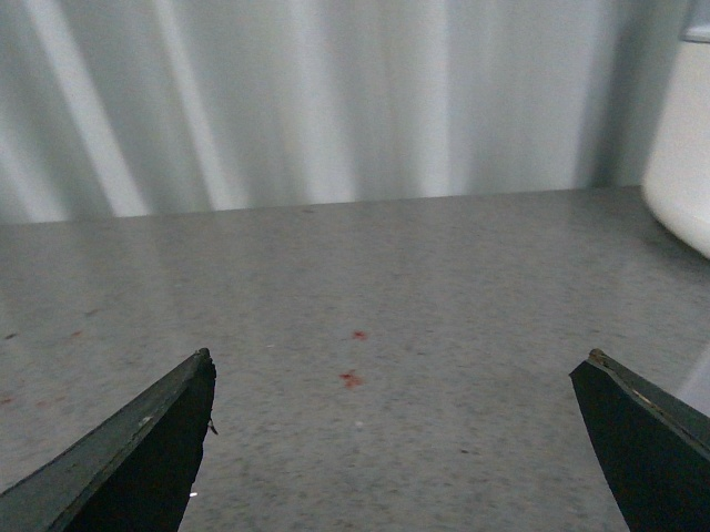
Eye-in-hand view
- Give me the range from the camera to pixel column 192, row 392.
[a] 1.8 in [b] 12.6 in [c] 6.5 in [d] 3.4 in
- [d]
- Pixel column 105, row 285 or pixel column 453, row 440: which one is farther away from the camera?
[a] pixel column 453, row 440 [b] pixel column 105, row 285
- [b]
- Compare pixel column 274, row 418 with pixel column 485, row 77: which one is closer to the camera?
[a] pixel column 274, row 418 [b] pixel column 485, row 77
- [a]
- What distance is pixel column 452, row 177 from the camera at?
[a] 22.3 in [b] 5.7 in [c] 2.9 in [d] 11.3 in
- [a]
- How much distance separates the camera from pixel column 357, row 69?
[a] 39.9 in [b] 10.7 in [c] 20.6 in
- [c]
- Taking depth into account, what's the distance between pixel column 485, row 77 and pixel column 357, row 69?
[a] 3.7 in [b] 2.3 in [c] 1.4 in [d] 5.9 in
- [d]
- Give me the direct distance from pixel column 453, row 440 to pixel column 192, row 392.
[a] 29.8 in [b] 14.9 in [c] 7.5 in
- [c]
